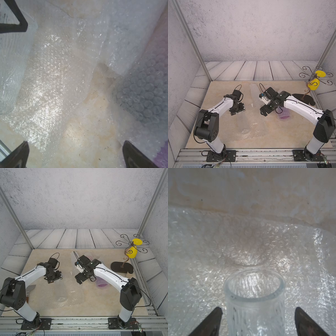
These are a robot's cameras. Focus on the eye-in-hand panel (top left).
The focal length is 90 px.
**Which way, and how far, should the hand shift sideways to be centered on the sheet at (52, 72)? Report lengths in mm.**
Left 62 millimetres.

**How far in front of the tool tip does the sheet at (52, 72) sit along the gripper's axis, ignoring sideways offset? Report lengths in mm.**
164 millimetres.

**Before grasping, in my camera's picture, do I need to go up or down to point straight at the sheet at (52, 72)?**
Up.

